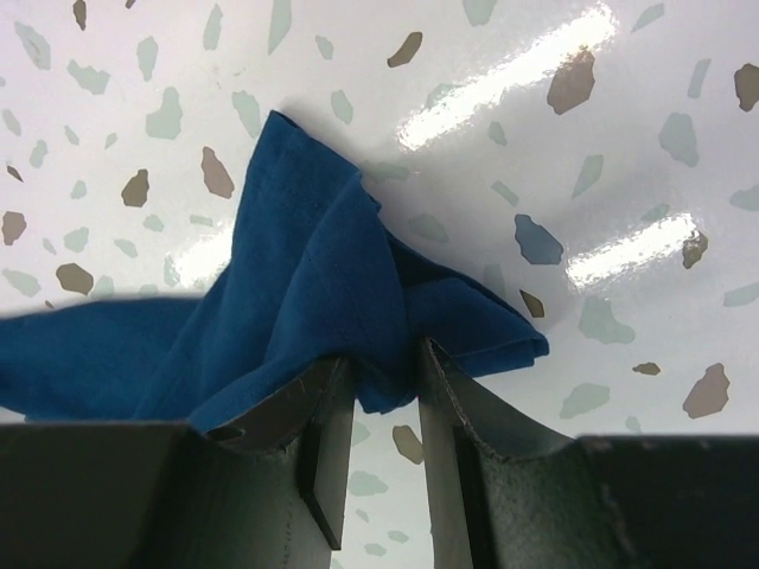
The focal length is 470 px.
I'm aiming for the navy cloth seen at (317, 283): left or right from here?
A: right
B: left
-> B: left
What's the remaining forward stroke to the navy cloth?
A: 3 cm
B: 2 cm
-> B: 2 cm
